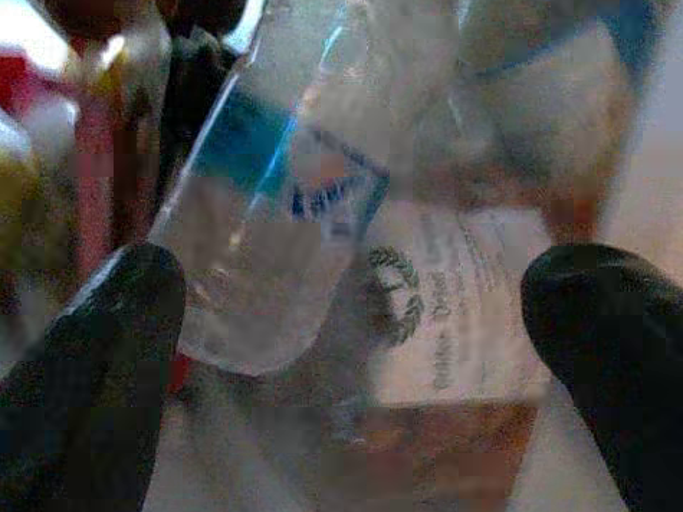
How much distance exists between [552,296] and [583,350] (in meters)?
0.01

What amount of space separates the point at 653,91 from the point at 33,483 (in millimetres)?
107

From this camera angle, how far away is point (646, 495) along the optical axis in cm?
7.4

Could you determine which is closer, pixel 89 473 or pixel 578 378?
pixel 89 473

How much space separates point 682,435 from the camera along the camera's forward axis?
0.07 meters

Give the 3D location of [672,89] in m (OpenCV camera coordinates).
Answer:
(0.055, -0.028, 0.098)

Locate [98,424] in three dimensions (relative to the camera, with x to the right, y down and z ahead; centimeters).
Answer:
(-2.7, 1.9, 6.4)

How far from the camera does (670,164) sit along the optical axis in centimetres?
9.7

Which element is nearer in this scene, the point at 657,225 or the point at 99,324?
the point at 99,324

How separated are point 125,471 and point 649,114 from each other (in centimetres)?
9.8

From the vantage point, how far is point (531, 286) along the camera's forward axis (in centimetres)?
10.4

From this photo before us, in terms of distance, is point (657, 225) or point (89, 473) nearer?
point (89, 473)

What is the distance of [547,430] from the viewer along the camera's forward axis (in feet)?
0.32

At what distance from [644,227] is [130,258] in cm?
8.4

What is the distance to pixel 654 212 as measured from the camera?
3.87 inches

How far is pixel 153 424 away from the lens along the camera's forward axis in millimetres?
85

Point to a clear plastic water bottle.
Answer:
(291,174)

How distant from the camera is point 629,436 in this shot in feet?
0.25
